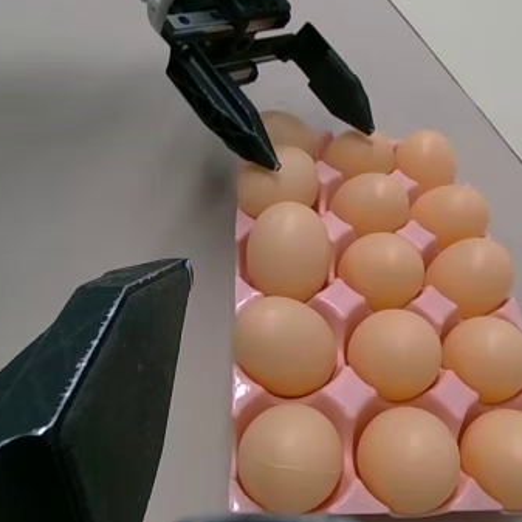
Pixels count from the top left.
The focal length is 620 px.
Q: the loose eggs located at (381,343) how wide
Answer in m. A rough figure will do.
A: 0.04 metres
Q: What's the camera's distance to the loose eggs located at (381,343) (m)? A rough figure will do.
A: 0.25 metres
